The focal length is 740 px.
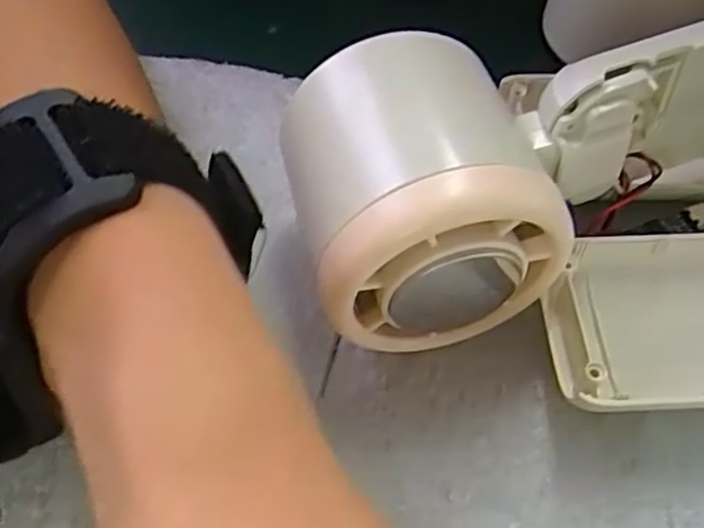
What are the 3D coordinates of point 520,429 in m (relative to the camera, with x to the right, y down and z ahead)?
(0.040, 0.039, 0.176)

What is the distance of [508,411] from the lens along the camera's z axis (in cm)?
17.8

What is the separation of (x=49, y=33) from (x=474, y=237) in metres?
0.118

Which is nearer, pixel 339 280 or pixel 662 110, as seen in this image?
pixel 339 280

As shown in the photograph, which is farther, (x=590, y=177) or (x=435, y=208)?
(x=590, y=177)

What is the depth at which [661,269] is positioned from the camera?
0.183 meters

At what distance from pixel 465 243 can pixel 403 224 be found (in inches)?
0.54

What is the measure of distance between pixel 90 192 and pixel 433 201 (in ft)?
0.205

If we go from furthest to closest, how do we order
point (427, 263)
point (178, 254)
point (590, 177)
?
point (590, 177)
point (427, 263)
point (178, 254)

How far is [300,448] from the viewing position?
0.105 metres

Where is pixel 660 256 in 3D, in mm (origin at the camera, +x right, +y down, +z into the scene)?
(76, -2, 182)

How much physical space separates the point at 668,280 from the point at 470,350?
0.172 ft

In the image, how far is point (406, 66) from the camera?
172 millimetres

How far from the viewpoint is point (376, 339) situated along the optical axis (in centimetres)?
17.0

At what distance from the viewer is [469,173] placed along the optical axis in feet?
0.463

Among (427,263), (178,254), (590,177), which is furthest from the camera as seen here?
(590,177)

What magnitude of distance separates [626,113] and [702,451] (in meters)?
0.080

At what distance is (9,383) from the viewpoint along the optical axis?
14.2 centimetres

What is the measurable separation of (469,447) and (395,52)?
0.308 ft

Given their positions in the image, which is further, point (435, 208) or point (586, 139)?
point (586, 139)

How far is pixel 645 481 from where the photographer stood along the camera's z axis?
0.553 ft

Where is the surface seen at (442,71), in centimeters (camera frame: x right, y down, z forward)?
(2.1, -4.5, 17.2)

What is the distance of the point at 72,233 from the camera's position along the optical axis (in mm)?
126
